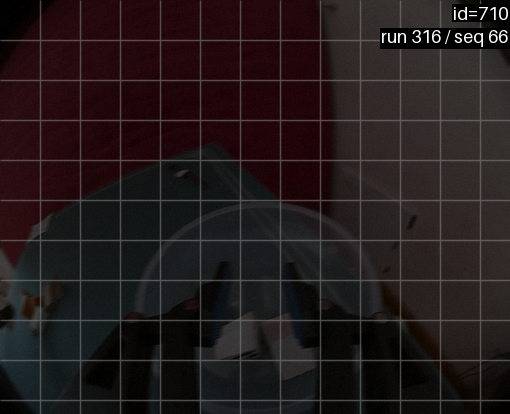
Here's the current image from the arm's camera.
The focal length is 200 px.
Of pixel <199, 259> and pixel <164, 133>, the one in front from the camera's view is pixel <199, 259>.
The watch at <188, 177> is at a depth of 40.9 centimetres.
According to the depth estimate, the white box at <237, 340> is 12.0 centimetres from the camera.
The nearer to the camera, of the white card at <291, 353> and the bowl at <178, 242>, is the white card.
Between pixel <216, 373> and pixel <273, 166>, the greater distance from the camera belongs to pixel <273, 166>.
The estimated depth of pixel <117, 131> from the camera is 43.8 centimetres.
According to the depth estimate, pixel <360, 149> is 66.8 centimetres from the camera.
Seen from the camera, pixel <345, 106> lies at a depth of 63.3 centimetres.
